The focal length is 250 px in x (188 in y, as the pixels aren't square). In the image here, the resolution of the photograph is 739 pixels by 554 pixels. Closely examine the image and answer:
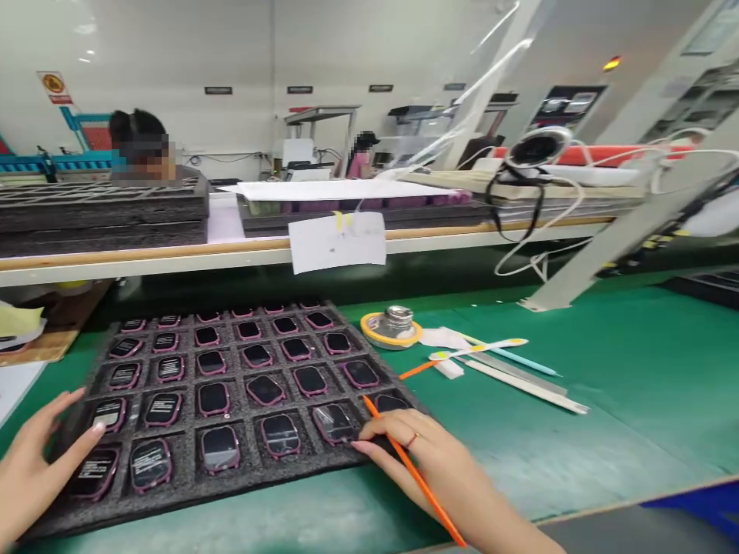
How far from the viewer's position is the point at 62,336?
0.877 feet

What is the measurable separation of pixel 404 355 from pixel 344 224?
31.8 cm

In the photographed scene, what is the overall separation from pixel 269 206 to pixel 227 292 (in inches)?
16.80

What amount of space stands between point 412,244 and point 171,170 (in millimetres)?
853

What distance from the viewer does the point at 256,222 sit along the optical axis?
31.2cm

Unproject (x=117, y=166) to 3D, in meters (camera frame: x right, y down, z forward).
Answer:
(-0.798, -0.512, 0.580)

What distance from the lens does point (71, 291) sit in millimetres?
347

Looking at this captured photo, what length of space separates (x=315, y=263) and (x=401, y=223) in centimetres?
16.1

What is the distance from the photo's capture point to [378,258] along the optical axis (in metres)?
0.392

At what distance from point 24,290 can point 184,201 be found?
50.7cm

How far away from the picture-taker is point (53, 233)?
0.166 meters

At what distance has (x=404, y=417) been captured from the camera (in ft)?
0.947

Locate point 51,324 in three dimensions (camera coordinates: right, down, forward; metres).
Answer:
(-0.580, 0.125, 0.275)

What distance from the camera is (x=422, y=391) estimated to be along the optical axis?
1.401 ft

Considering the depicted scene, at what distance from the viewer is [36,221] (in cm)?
15.2

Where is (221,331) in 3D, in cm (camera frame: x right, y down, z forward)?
(-24.6, 13.1, 37.7)

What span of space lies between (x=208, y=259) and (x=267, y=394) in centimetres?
25.1

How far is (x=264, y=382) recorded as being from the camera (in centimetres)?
31.7
